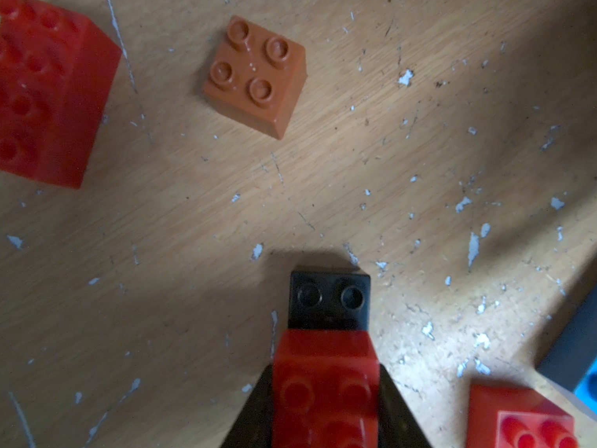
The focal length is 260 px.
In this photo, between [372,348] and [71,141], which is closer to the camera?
[372,348]

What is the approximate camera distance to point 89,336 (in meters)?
0.12

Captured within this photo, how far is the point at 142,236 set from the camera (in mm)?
123

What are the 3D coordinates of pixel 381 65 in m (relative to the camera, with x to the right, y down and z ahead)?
(0.039, -0.069, 0.121)

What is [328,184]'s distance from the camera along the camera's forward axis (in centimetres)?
12.0

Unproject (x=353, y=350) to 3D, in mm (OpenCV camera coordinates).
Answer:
(17, 37, 81)

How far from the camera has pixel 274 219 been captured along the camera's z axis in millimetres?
121

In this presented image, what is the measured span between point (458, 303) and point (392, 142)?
7.6 cm

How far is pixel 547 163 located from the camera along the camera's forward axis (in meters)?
0.12

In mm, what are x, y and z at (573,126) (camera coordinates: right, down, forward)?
(132, -44, 116)

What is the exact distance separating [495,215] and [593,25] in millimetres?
101

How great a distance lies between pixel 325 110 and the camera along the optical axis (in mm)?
122

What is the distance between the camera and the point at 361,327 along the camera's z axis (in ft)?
0.32

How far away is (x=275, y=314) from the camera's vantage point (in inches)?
4.71

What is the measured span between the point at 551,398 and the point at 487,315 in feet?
0.16

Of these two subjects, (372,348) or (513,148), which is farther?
(513,148)

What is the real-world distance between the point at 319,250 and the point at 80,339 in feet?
0.36

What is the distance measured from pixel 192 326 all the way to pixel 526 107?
0.18 metres

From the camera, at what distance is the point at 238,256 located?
0.12 meters

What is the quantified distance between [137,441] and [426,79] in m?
0.20
